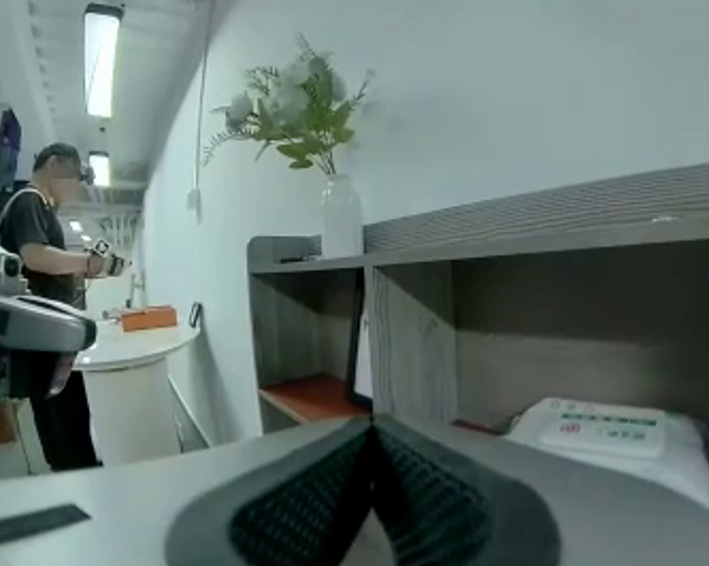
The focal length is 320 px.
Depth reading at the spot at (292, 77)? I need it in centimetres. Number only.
38.1
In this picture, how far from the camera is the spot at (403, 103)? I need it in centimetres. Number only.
41.7
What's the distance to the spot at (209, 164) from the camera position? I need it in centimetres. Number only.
124.9
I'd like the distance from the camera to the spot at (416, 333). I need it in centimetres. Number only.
33.8
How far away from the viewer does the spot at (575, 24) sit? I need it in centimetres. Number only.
22.5
